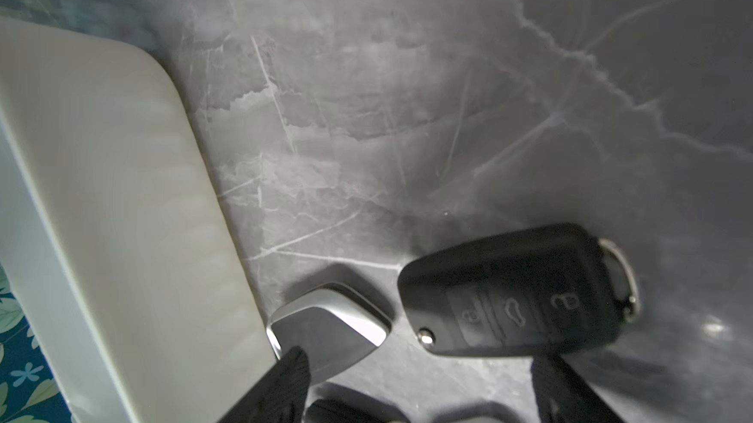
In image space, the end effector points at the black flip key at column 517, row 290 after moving up.
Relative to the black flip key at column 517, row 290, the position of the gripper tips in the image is lower.
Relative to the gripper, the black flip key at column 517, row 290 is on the right.
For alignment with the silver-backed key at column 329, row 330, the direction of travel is left.
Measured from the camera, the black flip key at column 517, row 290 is 8 cm away.
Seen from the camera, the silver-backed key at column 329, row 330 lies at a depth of 13 cm.
